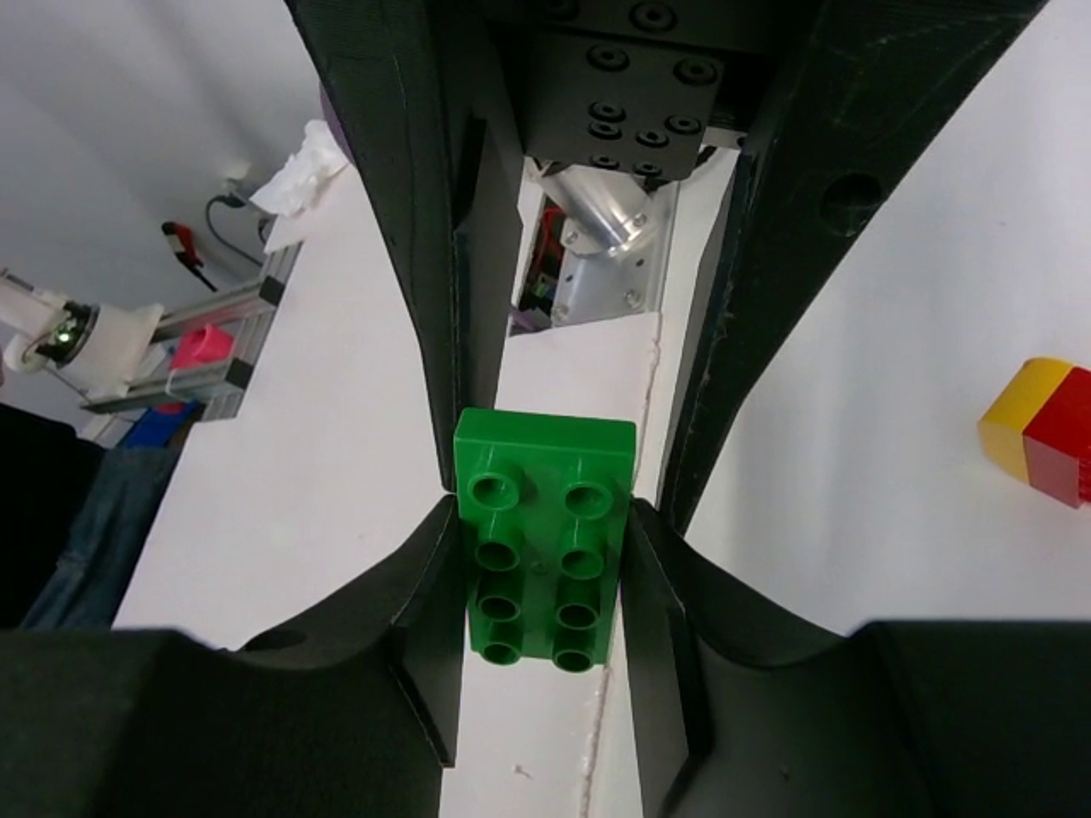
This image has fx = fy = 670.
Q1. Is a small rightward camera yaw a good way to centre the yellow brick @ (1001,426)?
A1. Yes.

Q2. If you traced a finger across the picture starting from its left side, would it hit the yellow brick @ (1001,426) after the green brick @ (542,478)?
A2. Yes.

